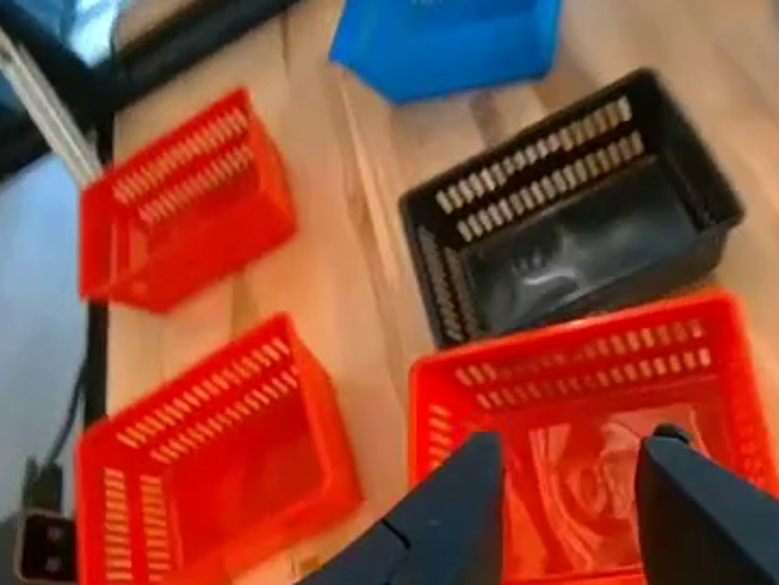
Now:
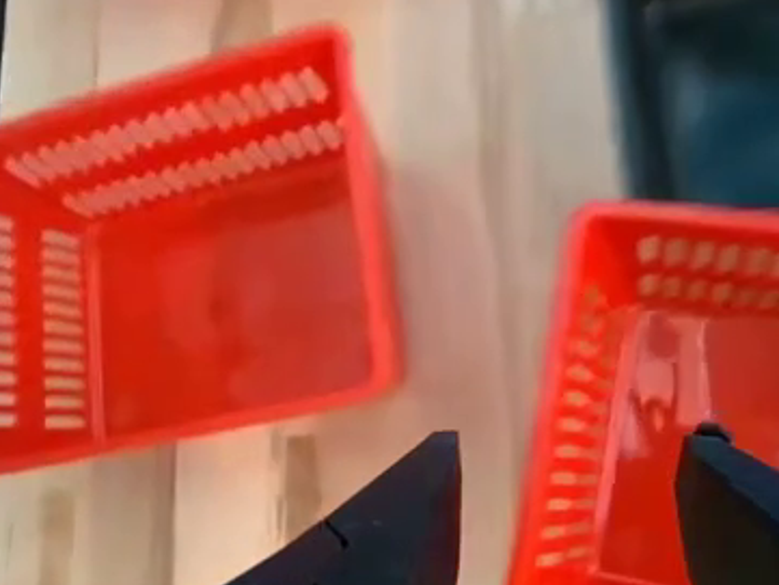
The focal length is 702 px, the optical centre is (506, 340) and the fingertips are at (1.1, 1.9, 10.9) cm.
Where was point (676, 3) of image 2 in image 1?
[477, 246]
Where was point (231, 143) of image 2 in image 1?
[243, 392]
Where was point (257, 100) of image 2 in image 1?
[253, 363]
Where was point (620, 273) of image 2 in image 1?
[458, 396]
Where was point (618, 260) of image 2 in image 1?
[450, 388]
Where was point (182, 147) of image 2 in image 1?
[215, 402]
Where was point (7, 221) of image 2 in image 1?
[120, 473]
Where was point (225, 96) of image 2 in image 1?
[234, 366]
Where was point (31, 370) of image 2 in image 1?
[140, 559]
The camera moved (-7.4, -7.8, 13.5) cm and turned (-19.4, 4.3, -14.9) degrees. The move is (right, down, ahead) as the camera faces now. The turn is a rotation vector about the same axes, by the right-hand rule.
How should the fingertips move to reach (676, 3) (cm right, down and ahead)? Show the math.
In image 1: (477, 246)
Lens distortion: small
Corrected for the turn = (477, 246) rotated by (19.4, -4.3, 14.9) degrees = (479, -29)
Shift in x = 479 - 676 = -197 px
Pixels from centre = 479 - 506 = -27 px
Depth = (focal length × move right - pixels from centre × move ahead) / shift = (702 × (-7.4) - (-27) × 13.5) / (-197) = (-5194.8 - (-364.5)) / (-197) = -4830.3 / (-197) = 24.5 cm
Right of the camera ≈ 6.0 cm
Down from the camera ≈ -11.9 cm
From the fingertips = (right, down, depth) - fingertips = (6.0, -11.9, 24.5) - (1.1, 1.9, 10.9) = (4.9, -13.8, 13.6) cm
If I closed now, would that point be between the fingertips? no
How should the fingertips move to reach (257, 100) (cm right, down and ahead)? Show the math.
In image 1: (253, 363)
Lens distortion: small
Corrected for the turn = (253, 363) rotated by (19.4, -4.3, 14.9) degrees = (208, 36)
Shift in y = 36 - 100 = -64 px
Pixels from centre = 36 - 340 = -304 px
Depth = (focal length × move down - pixels from centre × move ahead) / shift = (702 × (-7.8) - (-304) × 13.5) / (-64) = (-5475.6 - (-4104)) / (-64) = -1371.6 / (-64) = 21.4 cm
Right of the camera = (x - centre x) × depth / focal length = (257 - 506) × 21.4 / 702 = -7.6 cm
Down from the camera = (y - centre y) × depth / focal length = (100 - 340) × 21.4 / 702 = -7.3 cm
From the fingertips = (right, down, depth) - fingertips = (-7.6, -7.3, 21.4) - (1.1, 1.9, 10.9) = (-8.7, -9.2, 10.5) cm
If I closed now, would that point be between the fingertips? no
